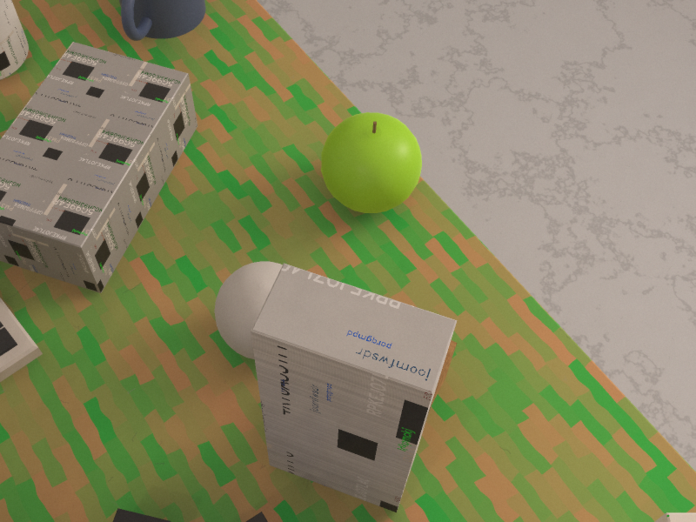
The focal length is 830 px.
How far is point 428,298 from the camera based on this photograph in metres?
0.606

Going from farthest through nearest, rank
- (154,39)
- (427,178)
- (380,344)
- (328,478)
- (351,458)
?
1. (427,178)
2. (154,39)
3. (328,478)
4. (351,458)
5. (380,344)

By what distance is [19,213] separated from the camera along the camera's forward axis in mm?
560

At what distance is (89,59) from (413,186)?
0.270 m

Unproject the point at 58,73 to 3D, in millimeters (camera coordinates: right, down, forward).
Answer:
(-221, -143, 630)

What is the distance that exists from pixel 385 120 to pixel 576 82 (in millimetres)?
1323

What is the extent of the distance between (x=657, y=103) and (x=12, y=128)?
1514mm

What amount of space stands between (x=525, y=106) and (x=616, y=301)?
48.9 centimetres

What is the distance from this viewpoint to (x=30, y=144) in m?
0.592

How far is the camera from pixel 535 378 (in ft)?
1.886

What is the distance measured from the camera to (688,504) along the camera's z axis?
53.1 centimetres

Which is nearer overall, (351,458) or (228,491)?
(351,458)

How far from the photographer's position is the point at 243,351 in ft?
1.777

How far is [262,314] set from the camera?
1.246 feet

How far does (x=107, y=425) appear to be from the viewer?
0.546 m

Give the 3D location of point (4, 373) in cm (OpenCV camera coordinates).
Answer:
(-23.1, 7.6, 55.5)

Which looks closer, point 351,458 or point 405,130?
point 351,458
